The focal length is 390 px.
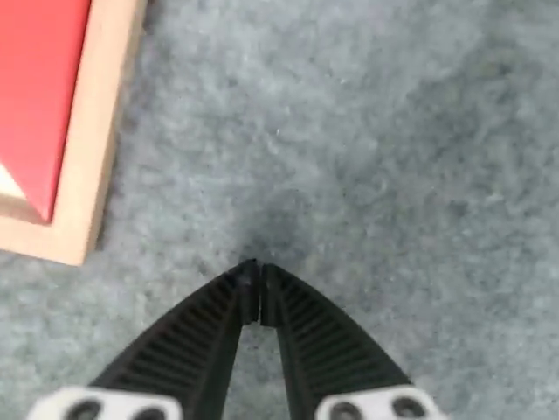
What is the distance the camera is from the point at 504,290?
0.12 meters

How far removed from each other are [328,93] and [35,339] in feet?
0.37

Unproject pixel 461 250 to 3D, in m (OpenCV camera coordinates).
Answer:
(0.052, 0.012, 0.119)

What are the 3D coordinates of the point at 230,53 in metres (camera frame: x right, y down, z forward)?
(-0.015, -0.041, 0.103)

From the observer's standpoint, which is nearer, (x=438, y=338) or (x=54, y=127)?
(x=54, y=127)

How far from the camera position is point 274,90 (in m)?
0.11

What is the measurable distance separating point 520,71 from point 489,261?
0.180ft

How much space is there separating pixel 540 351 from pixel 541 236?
1.55 inches

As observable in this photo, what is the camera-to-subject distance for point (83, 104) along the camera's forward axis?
0.317 feet

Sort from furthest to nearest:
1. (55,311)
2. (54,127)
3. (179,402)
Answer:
(55,311) > (54,127) > (179,402)

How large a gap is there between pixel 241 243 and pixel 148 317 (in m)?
0.04

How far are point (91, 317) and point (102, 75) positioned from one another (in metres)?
0.07

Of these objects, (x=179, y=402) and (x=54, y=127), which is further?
(x=54, y=127)

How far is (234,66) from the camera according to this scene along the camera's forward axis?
0.342ft

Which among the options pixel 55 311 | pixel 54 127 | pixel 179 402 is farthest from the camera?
pixel 55 311

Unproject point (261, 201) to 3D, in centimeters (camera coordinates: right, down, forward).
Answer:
(-0.8, -0.2, 11.2)

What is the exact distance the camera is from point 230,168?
0.361 feet

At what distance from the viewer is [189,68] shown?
104mm

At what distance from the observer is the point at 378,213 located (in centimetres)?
11.5

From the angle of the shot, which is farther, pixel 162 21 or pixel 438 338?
pixel 438 338

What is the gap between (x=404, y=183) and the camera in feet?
0.37

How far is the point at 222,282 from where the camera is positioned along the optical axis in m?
0.11

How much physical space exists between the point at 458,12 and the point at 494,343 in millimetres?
100
